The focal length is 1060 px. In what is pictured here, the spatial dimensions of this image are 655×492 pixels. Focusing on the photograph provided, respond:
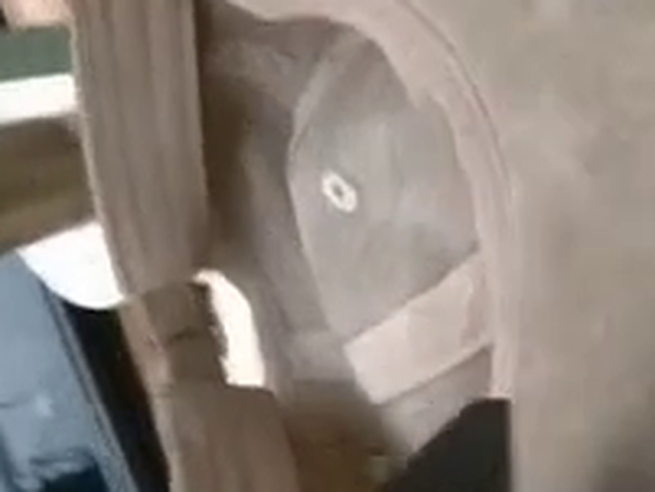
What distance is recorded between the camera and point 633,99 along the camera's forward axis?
0.10 metres

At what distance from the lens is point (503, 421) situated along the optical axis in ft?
0.32

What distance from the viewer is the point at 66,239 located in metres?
0.38

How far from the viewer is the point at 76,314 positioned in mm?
427

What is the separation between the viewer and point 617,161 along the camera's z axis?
103 millimetres
